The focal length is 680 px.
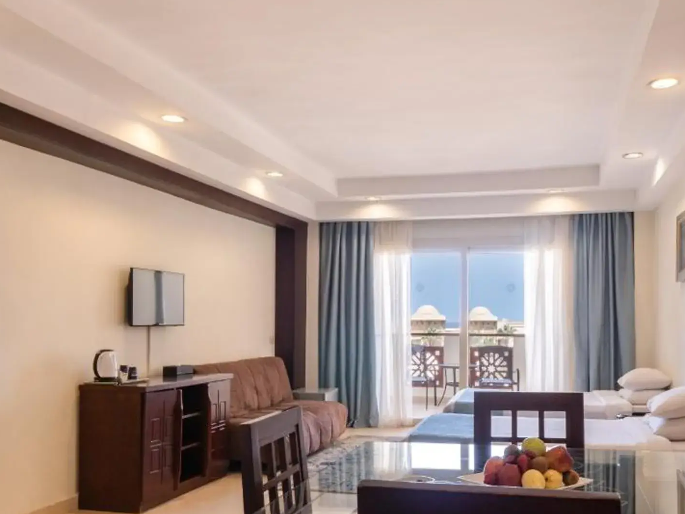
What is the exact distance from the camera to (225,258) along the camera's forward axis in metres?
6.69

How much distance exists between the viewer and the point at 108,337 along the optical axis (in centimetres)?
499

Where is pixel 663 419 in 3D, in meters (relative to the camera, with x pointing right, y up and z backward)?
(2.00, -1.00, -3.96)

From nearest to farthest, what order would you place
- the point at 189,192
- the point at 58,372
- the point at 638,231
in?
the point at 58,372 → the point at 189,192 → the point at 638,231

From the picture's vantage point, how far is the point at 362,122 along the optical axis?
16.8ft

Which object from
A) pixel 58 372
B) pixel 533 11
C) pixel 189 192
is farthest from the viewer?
pixel 189 192

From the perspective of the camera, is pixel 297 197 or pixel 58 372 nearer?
pixel 58 372

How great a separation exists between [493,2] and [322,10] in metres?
0.78

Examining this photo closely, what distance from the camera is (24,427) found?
4.20 metres

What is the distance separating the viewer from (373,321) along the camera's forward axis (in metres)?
7.56

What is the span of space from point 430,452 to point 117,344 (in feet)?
10.2

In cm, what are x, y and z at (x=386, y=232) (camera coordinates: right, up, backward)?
(51, 24, -766)

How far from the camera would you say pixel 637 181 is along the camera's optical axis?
624 cm

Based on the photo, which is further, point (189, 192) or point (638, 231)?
point (638, 231)

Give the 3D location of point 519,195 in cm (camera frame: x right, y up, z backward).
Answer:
(181, 61, -689)

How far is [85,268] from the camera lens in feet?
15.8

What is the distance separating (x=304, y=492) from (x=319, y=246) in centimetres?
583

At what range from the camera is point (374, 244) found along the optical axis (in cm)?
766

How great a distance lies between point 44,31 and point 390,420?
533cm

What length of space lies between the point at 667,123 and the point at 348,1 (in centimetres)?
242

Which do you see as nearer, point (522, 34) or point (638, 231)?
point (522, 34)

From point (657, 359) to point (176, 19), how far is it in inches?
212

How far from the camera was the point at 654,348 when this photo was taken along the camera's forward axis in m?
6.64
